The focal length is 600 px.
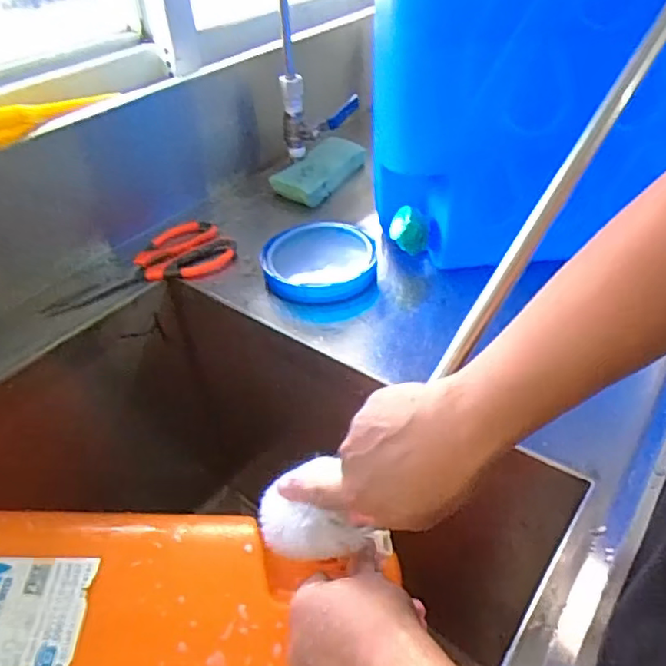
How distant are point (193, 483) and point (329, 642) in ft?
1.82

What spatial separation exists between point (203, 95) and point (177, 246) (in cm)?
18.7

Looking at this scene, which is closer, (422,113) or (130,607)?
(130,607)

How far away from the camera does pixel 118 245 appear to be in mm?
670

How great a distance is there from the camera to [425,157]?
543mm

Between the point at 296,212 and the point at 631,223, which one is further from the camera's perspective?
the point at 296,212

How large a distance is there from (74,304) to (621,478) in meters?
0.52

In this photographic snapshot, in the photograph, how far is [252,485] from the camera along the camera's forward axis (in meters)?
0.86

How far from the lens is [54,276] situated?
61.3 cm

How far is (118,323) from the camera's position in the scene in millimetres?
617

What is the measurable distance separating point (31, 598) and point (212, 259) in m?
0.36

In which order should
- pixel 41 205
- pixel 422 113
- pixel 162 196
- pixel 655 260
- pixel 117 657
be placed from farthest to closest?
pixel 162 196 → pixel 41 205 → pixel 422 113 → pixel 117 657 → pixel 655 260

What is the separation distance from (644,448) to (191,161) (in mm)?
575

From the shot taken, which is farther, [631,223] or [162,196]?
[162,196]

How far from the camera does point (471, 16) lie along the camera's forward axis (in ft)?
1.52

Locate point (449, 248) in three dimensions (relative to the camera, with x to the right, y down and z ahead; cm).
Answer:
(12.1, -8.8, 60.9)

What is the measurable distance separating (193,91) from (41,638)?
0.55 m

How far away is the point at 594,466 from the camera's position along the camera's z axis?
436 mm

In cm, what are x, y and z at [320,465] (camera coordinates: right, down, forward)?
(-0.9, 9.8, 44.8)

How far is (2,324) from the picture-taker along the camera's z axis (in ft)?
1.87

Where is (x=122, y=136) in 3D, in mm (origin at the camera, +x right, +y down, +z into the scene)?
(-224, -210, 638)

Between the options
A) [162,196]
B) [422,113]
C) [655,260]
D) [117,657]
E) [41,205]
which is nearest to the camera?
[655,260]

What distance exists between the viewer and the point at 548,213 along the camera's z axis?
1.299ft
